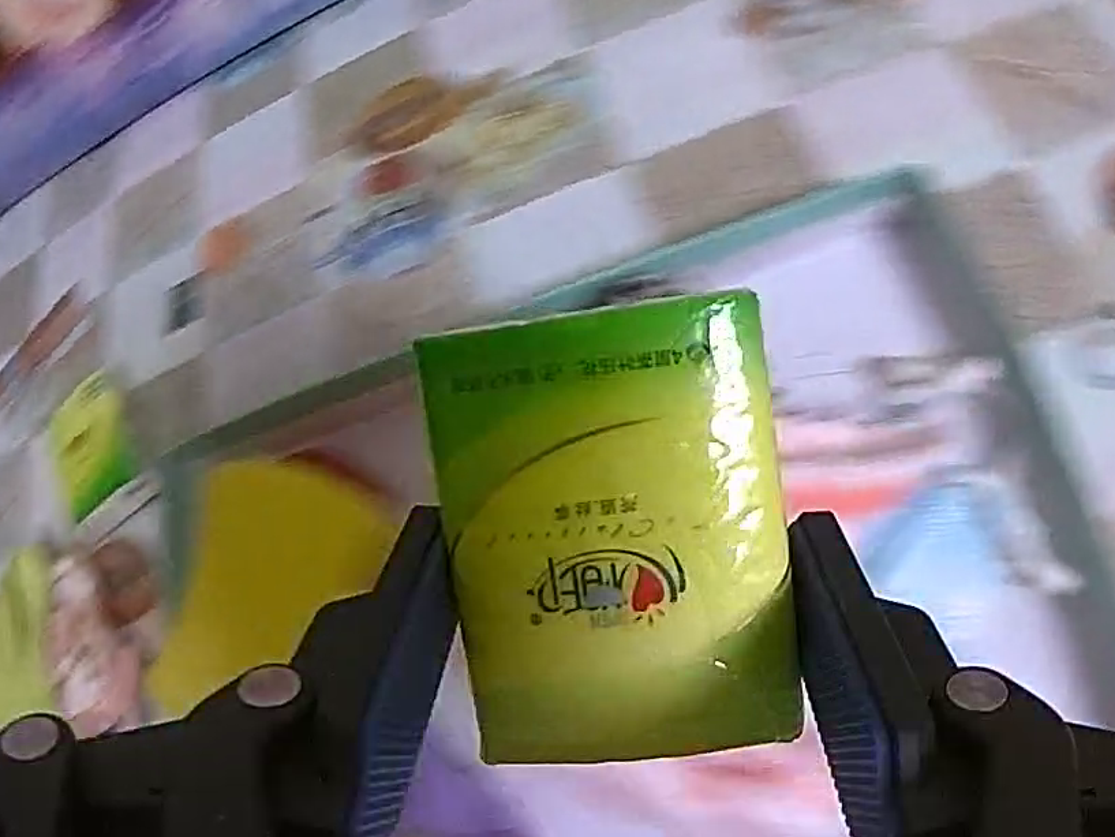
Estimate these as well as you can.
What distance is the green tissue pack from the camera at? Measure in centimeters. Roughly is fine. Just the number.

10

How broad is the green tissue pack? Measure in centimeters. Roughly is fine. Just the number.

4

